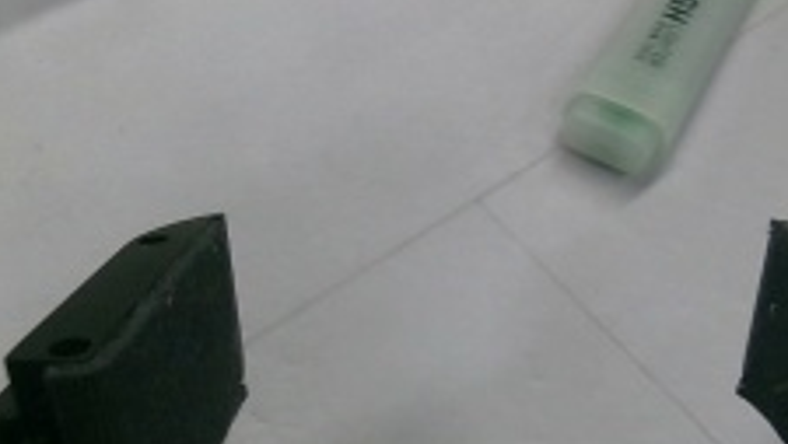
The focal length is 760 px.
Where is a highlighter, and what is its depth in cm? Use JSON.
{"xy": [670, 40], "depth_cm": 17.7}
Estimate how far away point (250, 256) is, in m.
0.16
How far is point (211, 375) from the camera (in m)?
0.10
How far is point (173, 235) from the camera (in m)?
0.10
